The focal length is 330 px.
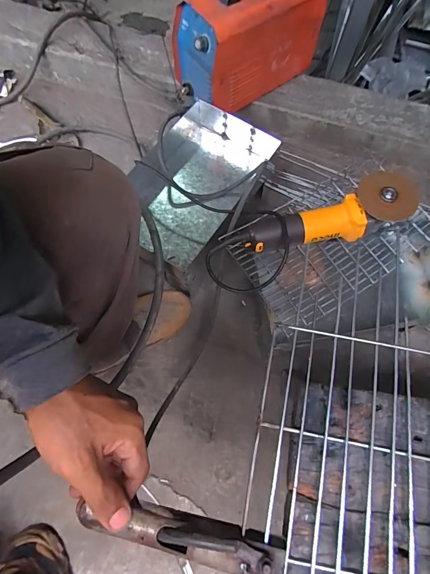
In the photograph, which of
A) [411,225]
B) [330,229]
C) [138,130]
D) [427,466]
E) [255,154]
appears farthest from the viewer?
[138,130]

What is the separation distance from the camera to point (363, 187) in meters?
0.551

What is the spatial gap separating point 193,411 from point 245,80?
28.79 inches

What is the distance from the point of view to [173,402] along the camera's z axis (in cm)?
68.3

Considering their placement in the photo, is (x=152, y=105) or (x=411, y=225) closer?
(x=411, y=225)

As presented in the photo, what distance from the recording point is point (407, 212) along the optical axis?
52.1cm

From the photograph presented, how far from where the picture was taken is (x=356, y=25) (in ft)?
3.203

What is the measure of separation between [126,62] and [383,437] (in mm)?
987

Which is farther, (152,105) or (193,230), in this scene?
(152,105)

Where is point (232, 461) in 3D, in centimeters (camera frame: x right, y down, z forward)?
(3.5, 34.0, 65.2)

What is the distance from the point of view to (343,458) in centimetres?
28.8

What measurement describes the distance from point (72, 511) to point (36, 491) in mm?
76

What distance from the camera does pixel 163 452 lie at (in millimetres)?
655

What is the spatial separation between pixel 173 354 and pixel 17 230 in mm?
473

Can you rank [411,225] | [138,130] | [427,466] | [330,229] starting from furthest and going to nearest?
1. [138,130]
2. [411,225]
3. [330,229]
4. [427,466]

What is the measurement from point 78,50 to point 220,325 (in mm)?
794

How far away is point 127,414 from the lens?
283mm

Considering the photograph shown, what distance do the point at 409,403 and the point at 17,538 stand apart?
2.201 ft

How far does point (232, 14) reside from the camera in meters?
0.625

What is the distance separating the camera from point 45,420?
253 mm

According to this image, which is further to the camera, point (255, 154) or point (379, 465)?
point (255, 154)

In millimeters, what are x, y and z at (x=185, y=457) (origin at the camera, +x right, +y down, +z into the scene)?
(-54, 330, 655)

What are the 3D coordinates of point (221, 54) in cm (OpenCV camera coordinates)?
(1.3, -46.1, 65.1)
